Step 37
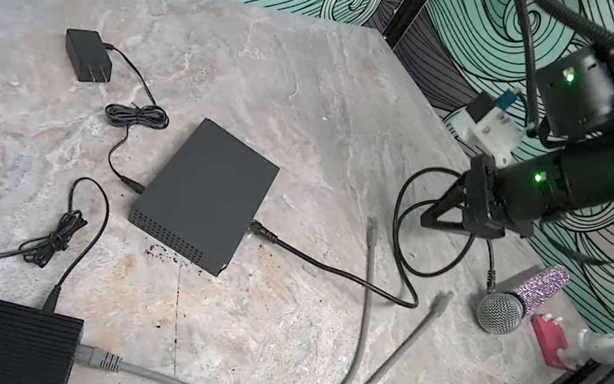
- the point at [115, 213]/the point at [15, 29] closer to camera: the point at [115, 213]
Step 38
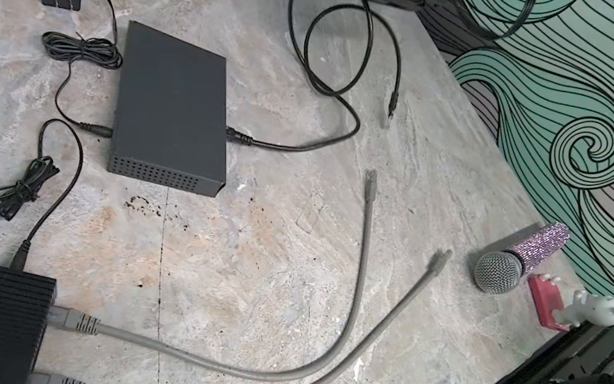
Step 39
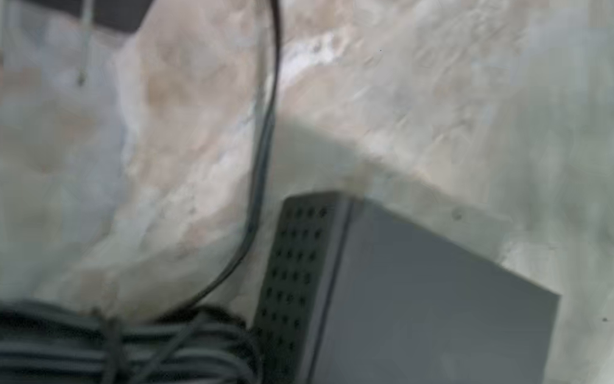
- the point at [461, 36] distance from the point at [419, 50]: 2.3 cm
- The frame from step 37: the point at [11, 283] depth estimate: 29.5 cm
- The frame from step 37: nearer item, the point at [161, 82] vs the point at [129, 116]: the point at [129, 116]
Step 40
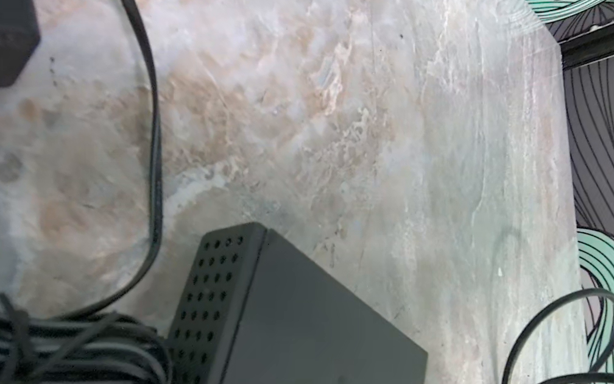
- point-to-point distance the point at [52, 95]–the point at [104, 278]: 4.2 cm
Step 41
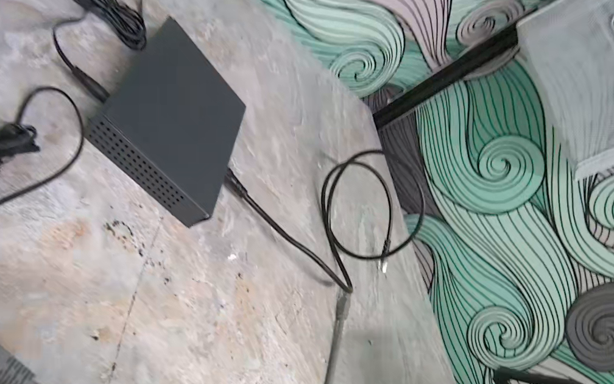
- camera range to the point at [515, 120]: 86.7 cm
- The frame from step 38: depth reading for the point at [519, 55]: 81.3 cm
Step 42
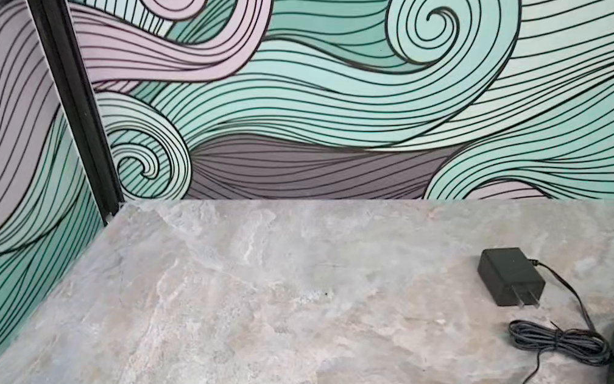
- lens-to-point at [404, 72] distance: 52.7 cm
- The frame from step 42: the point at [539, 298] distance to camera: 38.4 cm
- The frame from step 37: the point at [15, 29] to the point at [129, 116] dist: 15.9 cm
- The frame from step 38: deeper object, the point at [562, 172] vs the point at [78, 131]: the point at [562, 172]
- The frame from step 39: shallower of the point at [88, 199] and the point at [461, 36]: the point at [88, 199]
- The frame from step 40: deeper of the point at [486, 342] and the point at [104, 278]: the point at [486, 342]
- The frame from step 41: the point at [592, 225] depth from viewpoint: 74.7 cm
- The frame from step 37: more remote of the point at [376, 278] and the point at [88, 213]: the point at [376, 278]
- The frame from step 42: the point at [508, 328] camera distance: 35.2 cm
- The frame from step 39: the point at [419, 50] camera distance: 14.9 cm
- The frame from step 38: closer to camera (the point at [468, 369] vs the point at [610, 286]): the point at [468, 369]
